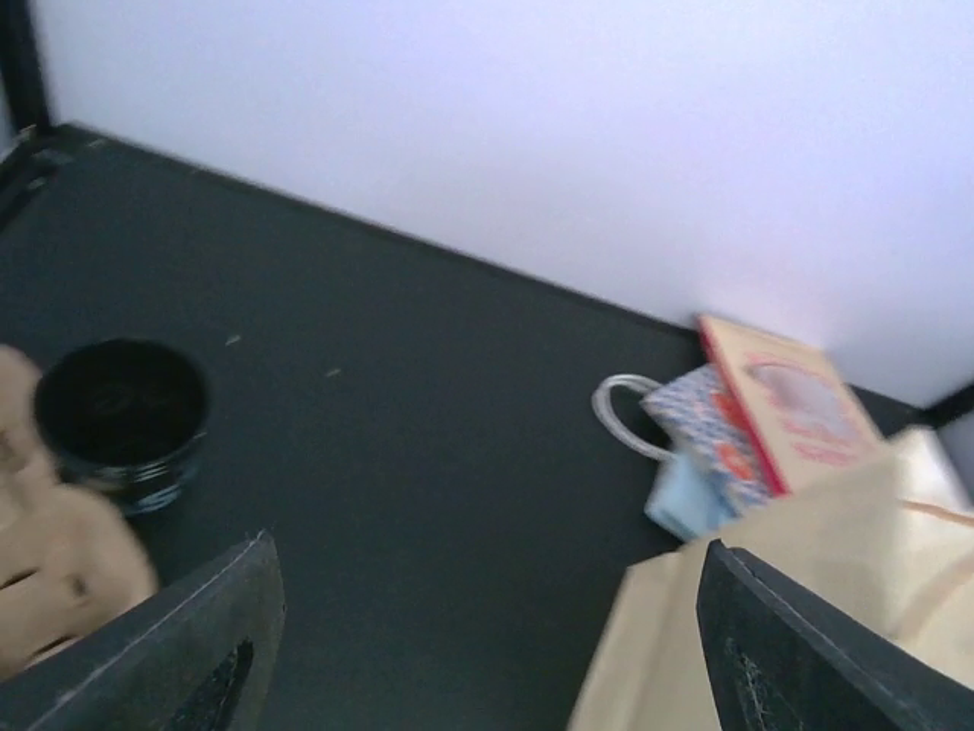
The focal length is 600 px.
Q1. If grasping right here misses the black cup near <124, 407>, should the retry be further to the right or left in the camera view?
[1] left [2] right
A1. [1] left

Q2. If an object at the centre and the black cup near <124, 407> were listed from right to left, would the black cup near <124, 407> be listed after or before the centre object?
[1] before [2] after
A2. [2] after

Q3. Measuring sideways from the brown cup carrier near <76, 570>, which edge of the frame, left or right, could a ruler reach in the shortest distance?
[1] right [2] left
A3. [2] left

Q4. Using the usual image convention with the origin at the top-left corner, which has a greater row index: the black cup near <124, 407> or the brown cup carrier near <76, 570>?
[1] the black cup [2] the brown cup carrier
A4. [2] the brown cup carrier

